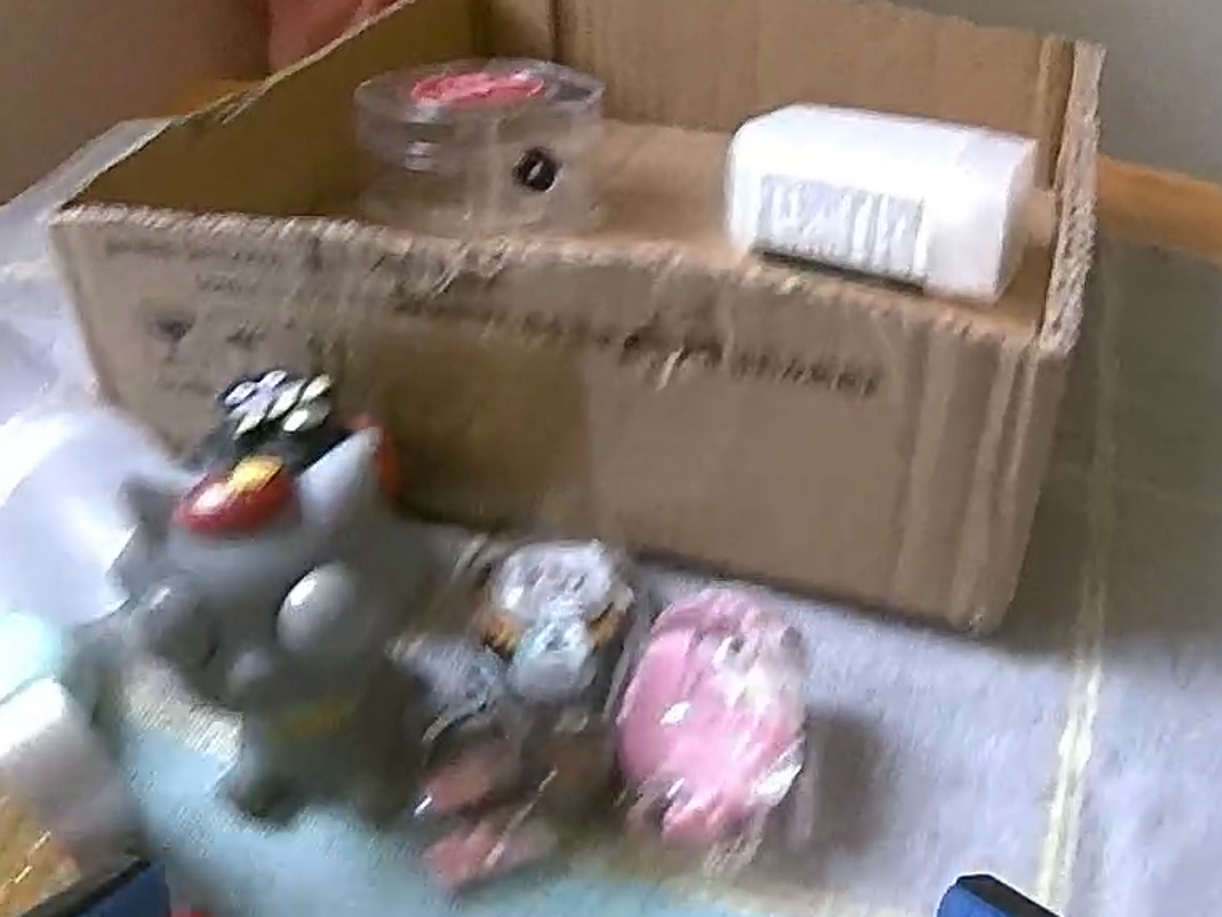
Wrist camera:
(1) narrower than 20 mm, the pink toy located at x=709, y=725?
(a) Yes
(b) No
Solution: (b) No
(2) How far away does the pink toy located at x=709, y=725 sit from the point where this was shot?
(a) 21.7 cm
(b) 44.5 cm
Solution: (a) 21.7 cm
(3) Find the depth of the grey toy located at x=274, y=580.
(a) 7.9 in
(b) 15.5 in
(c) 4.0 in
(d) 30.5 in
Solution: (a) 7.9 in
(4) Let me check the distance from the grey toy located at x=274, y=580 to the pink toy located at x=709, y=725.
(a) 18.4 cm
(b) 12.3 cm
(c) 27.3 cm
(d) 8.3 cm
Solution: (d) 8.3 cm
